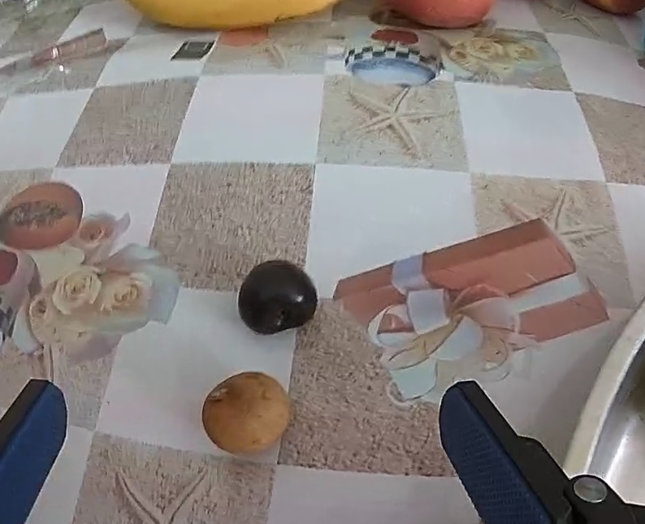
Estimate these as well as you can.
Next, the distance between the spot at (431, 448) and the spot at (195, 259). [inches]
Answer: 4.5 inches
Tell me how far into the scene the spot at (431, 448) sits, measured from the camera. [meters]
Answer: 0.151 meters
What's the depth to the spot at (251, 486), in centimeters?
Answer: 14.7 centimeters
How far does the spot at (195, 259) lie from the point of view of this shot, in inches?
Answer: 7.6 inches
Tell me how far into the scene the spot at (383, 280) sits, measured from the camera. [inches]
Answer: 7.2 inches
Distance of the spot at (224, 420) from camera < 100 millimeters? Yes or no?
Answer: No
